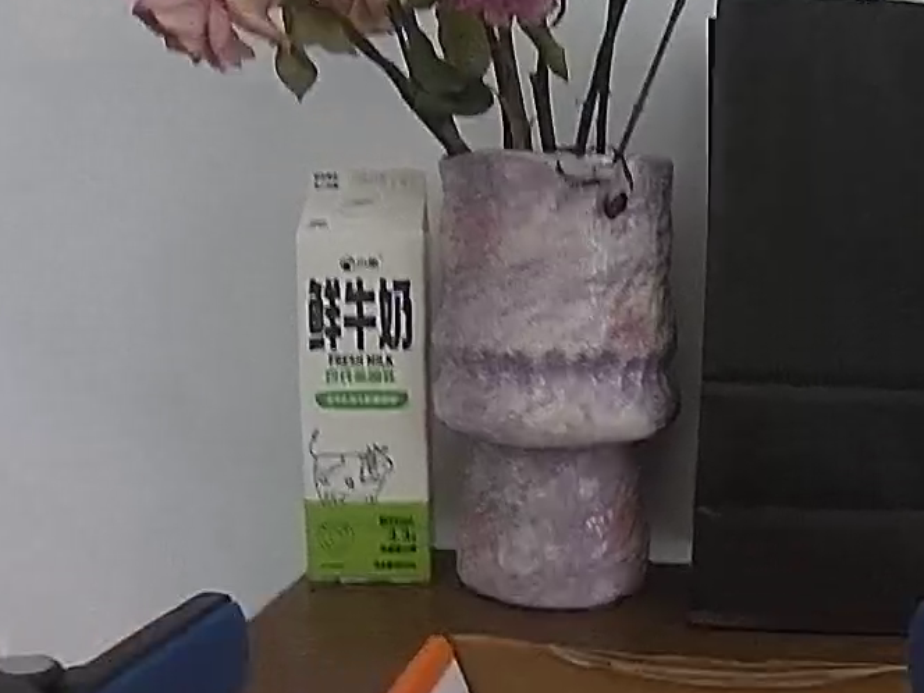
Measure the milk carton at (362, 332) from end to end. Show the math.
Physical span ≈ 23.6 cm
Opposite edges: (361, 172), (366, 581)
Span in the image = sqrt((366 - 361)^2 + (581 - 172)^2) = 409 px
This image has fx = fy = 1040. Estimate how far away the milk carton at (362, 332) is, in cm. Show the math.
Distance from the camera = focal length * physical span / span in the image = 1040 * 23.6 / 409 = 60.0 cm
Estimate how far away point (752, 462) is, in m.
0.522
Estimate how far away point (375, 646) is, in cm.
50.6
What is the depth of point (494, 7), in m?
0.450
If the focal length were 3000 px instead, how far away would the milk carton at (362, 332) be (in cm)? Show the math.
Distance from the camera = focal length * physical span / span in the image = 3000 * 23.6 / 409 = 173.1 cm
